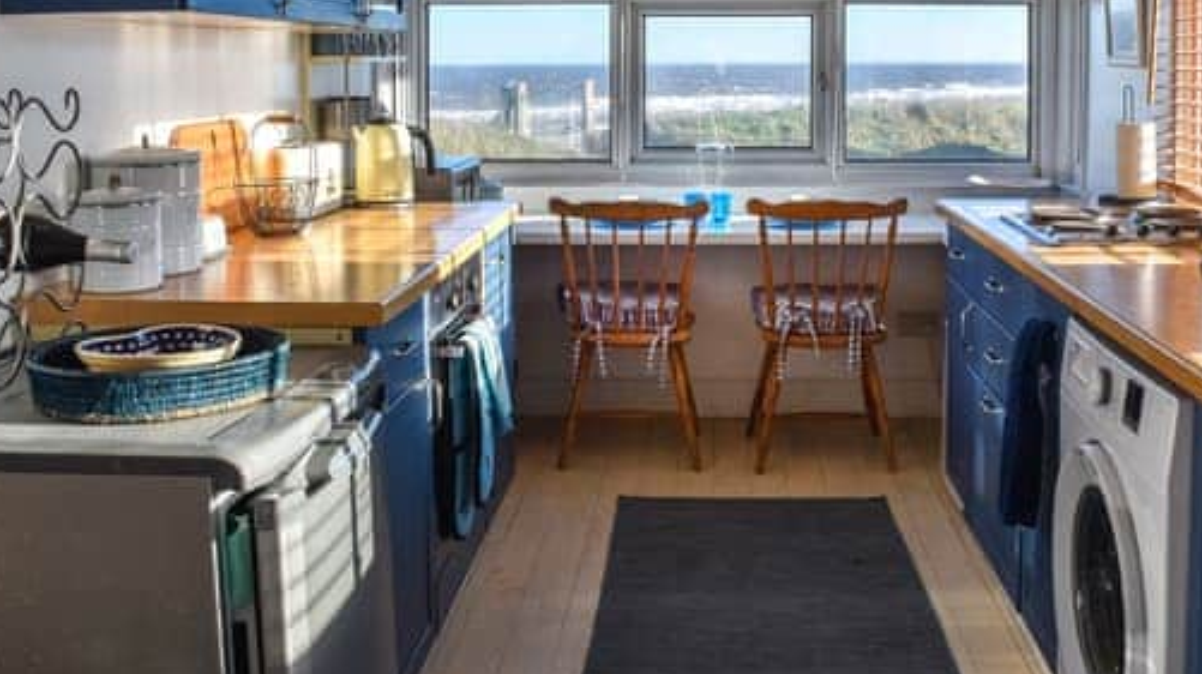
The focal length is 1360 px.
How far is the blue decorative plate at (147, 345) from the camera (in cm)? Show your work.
Edges: (73, 351), (243, 342)
Actual size ≈ 24.6 cm
Size in the image = √((243 - 73)² + (351 - 342)²) = 170 px
Depth = focal length × actual size / size in the image = 1360 × 24.6 / 170 = 196.8 cm
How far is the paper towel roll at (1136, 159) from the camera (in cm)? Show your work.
Edges: (1137, 120), (1137, 198)
Actual size ≈ 21.0 cm
Size in the image = 198 - 120 = 78 px
Depth = focal length × actual size / size in the image = 1360 × 21.0 / 78 = 366.2 cm
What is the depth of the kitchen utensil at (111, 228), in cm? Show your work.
Edges: (119, 189), (119, 293)
Actual size ≈ 19.2 cm
Size in the image = 293 - 189 = 104 px
Depth = focal length × actual size / size in the image = 1360 × 19.2 / 104 = 251.1 cm
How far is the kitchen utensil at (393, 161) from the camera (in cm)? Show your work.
Edges: (390, 118), (390, 204)
Actual size ≈ 24.7 cm
Size in the image = 204 - 118 = 86 px
Depth = focal length × actual size / size in the image = 1360 × 24.7 / 86 = 390.6 cm
